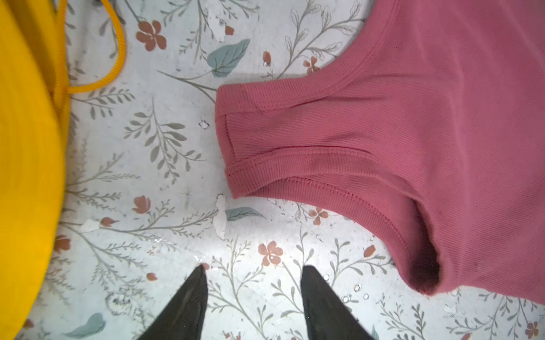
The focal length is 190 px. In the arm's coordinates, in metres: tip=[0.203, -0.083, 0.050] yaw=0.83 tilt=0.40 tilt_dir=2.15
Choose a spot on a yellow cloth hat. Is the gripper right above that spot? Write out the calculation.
Yellow cloth hat: at (35, 114)
Spot straight below the gripper: (248, 235)
Gap right in the image ≈ -0.123 m
Gap up in the image ≈ 0.078 m
Image right, in the arm's axes = (cos(yaw), sin(yaw)) = (cos(0.83), sin(0.83)) = (0.675, 0.738)
Image up, in the arm's axes = (-sin(yaw), cos(yaw)) = (-0.738, 0.675)
Move = gap right × image right + gap up × image up = -0.123 × (0.675, 0.738) + 0.078 × (-0.738, 0.675) = (-0.141, -0.038) m
New position = tip + move = (0.203, -0.083) + (-0.141, -0.038) = (0.062, -0.121) m
Distance to move = √((-0.141)² + (-0.038)²) = 0.146 m
Lined up (within 0.02 m)? 0.146 ≥ 0.02, so no
